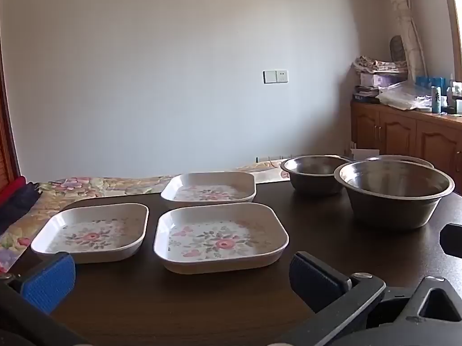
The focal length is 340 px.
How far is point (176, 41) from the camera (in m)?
2.095
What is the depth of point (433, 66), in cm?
163.8
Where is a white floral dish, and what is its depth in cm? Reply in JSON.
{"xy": [232, 236], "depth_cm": 41.1}
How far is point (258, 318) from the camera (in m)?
0.262
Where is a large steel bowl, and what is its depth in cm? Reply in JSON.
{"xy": [411, 187], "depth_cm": 41.2}
